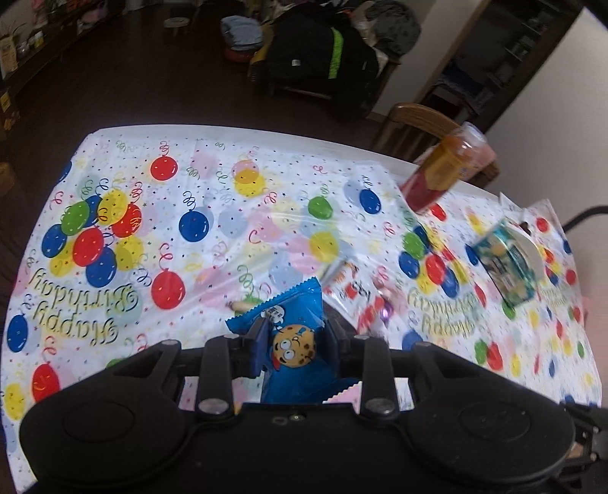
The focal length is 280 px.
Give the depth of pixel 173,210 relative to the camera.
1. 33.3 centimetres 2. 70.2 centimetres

1

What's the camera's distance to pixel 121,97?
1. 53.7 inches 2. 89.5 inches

1

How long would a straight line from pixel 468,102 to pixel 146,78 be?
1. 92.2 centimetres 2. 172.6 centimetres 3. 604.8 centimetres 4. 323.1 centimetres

4

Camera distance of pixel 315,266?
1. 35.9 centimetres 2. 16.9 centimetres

1

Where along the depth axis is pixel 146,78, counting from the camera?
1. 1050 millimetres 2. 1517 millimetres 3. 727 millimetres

2

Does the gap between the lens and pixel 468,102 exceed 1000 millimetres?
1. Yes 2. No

1

